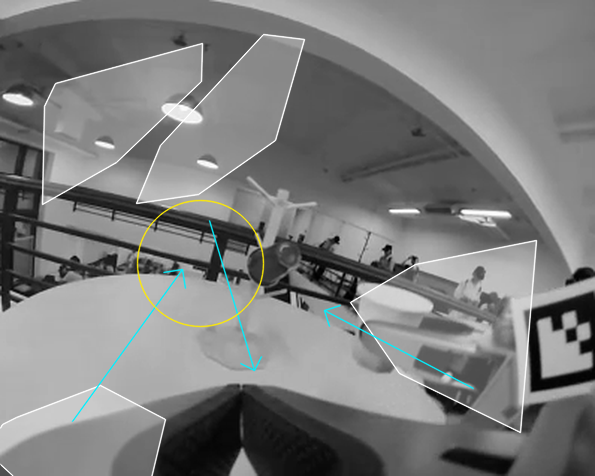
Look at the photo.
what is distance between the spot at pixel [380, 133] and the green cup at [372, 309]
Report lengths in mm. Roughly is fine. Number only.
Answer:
4685
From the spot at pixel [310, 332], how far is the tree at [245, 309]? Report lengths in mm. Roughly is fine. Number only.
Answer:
319
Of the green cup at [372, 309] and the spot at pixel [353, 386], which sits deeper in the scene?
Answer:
spot at pixel [353, 386]
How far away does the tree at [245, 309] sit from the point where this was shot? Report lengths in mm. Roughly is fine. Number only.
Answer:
429
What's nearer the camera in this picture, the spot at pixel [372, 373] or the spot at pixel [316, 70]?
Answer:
spot at pixel [372, 373]
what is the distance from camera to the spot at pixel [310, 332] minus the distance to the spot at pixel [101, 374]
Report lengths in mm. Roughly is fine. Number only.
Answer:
464
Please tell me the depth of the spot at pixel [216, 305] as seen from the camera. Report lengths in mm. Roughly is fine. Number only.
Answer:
612
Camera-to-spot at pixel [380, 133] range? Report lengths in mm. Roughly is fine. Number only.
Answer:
4161
